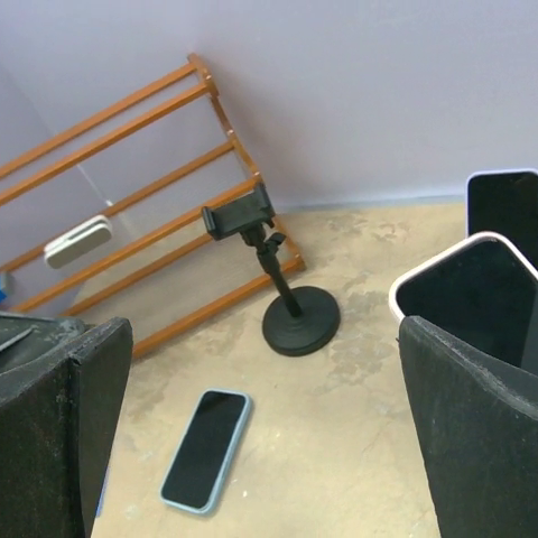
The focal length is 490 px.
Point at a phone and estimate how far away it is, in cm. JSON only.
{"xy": [193, 482], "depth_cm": 57.4}
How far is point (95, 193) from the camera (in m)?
0.957
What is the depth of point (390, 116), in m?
0.681
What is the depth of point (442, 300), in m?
0.257
